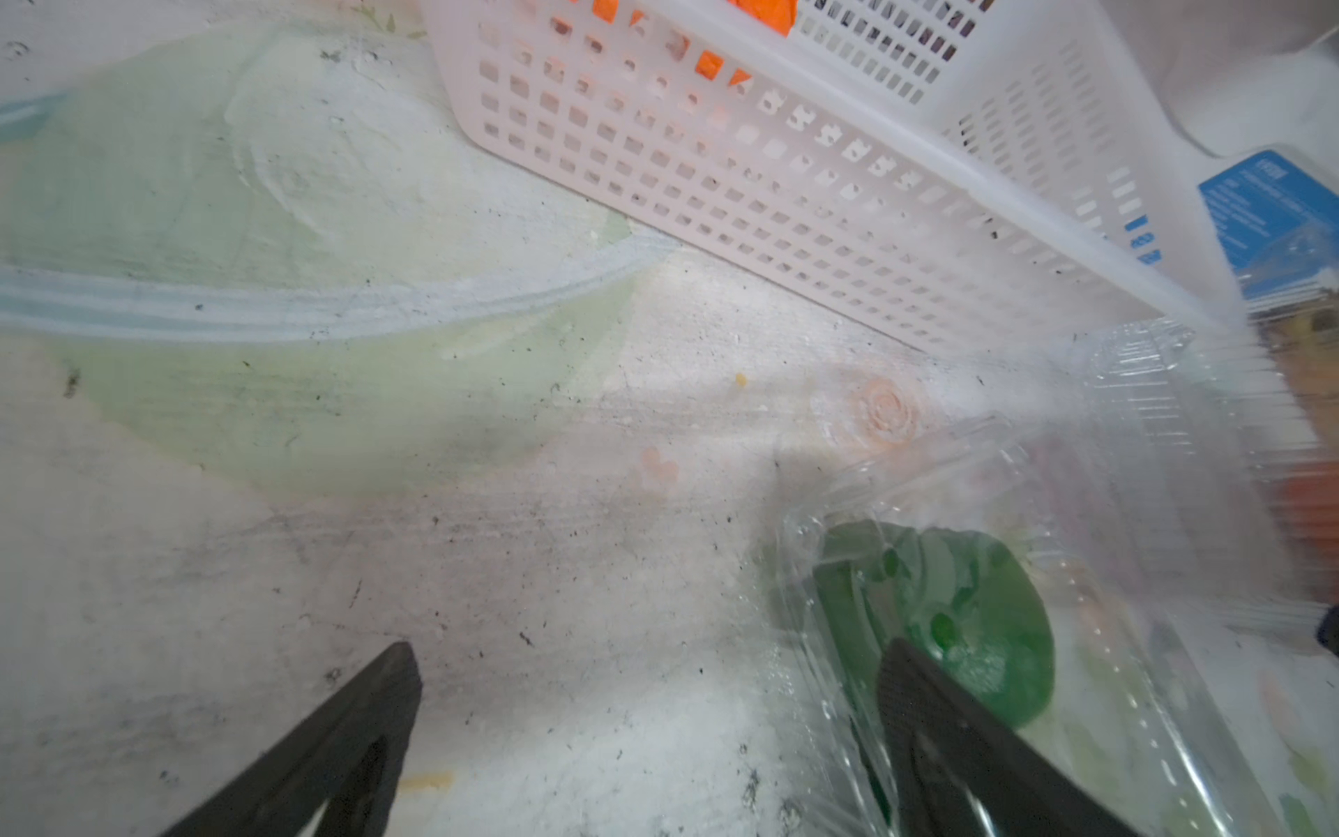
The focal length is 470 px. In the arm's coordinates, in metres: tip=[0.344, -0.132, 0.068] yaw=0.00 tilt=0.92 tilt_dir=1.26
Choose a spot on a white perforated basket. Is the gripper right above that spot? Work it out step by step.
White perforated basket: pixel (932, 169)
Spot straight below the gripper: (585, 650)
Offset right in the image ≈ 0.076 m
Offset up in the image ≈ 0.124 m
Image right, in the arm's axes = (cos(yaw), sin(yaw)) = (cos(0.00), sin(0.00)) = (1.000, 0.000)
Image up, in the arm's axes = (-sin(yaw), cos(yaw)) = (0.000, 1.000)
Move = offset right × image right + offset up × image up = 0.076 × (1.000, 0.000) + 0.124 × (0.000, 1.000) = (0.076, 0.124) m
Target = tip + move = (0.344, -0.132) + (0.076, 0.124) = (0.420, -0.008) m
Distance to move = √(0.076² + 0.124²) = 0.145 m
Lined up (within 0.02 m)? 0.145 ≥ 0.02, so no
